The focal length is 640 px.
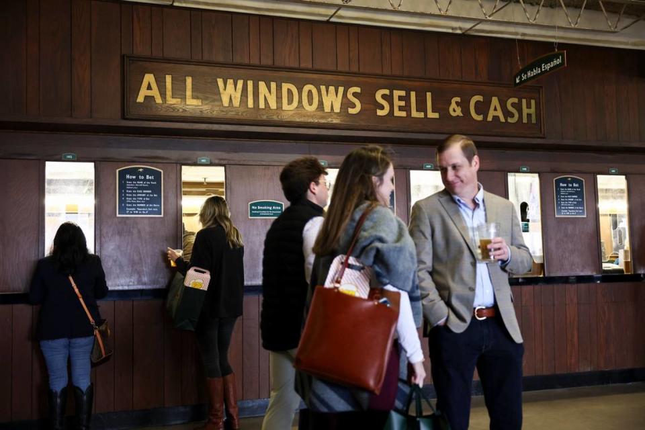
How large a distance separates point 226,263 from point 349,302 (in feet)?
8.92

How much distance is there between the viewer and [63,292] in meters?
4.51

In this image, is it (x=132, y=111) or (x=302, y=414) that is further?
(x=132, y=111)

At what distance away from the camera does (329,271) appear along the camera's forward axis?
2.21 m

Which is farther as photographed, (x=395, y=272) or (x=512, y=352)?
(x=512, y=352)

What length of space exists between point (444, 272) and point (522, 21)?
15.7ft

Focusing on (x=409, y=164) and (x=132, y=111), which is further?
(x=409, y=164)

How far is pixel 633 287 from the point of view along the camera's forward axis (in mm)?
6664

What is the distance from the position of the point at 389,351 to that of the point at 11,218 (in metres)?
4.00

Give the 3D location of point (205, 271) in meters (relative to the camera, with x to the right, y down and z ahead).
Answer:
(-0.84, 0.40, 4.60)

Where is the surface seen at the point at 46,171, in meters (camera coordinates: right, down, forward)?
(-2.22, -0.35, 5.14)

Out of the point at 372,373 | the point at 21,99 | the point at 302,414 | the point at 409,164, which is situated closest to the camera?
the point at 372,373

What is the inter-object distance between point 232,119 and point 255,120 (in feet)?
0.64

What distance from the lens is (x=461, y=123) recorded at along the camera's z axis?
6.07 meters

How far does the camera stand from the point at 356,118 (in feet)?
18.8

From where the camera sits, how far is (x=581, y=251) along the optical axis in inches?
260

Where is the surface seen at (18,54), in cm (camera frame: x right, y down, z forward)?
(-235, -124, 494)

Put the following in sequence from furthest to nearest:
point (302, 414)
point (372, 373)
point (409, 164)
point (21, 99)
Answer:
point (409, 164), point (21, 99), point (302, 414), point (372, 373)

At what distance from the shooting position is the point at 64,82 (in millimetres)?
5023

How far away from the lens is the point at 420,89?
5961 millimetres

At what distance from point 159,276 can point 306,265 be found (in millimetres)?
2926

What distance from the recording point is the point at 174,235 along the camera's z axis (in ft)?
17.7

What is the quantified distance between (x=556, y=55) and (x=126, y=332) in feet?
13.5
